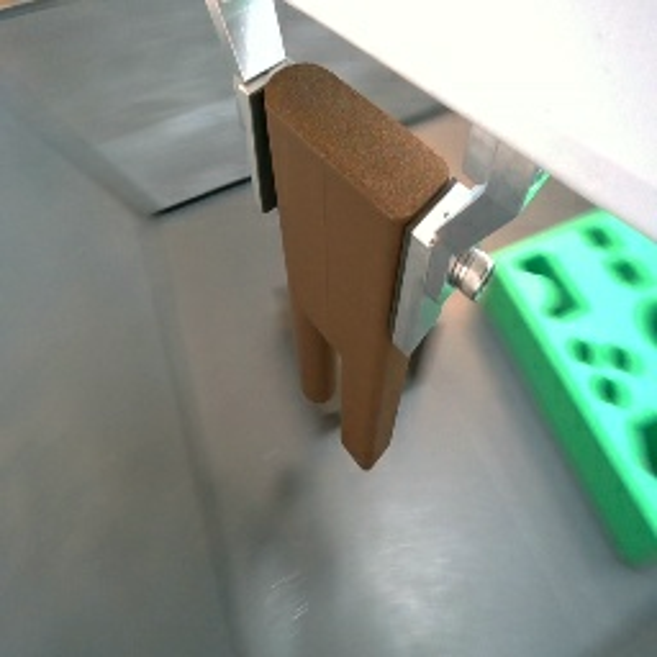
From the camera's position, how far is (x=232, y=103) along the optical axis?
525 millimetres

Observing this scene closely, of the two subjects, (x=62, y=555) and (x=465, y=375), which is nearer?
(x=62, y=555)

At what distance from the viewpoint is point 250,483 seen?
365 mm

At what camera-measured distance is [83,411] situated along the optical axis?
31.7 cm

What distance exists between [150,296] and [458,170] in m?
0.41

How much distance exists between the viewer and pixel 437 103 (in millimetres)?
600

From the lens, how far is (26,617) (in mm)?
230

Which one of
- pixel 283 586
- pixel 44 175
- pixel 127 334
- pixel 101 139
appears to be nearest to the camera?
pixel 283 586

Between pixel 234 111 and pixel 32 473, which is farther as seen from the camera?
pixel 234 111

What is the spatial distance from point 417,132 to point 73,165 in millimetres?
450

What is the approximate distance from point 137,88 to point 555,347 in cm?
53.6

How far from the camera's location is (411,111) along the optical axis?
0.59m

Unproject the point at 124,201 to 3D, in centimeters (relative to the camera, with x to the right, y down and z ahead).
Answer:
(-24.4, -11.8, 49.4)

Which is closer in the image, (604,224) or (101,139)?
(604,224)

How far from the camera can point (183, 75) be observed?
52.6 cm

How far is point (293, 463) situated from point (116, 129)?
15.08 inches

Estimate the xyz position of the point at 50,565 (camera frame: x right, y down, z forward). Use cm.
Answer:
(-17.1, 11.3, 25.0)

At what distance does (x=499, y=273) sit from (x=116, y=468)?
14.76 inches

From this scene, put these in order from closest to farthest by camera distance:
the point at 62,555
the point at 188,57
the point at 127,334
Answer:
the point at 62,555 < the point at 127,334 < the point at 188,57

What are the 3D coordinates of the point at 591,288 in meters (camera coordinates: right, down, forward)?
(0.266, -0.029, 0.391)

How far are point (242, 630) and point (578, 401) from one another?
1.029ft

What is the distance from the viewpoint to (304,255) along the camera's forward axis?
0.15 metres

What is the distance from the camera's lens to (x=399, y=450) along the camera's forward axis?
376 millimetres
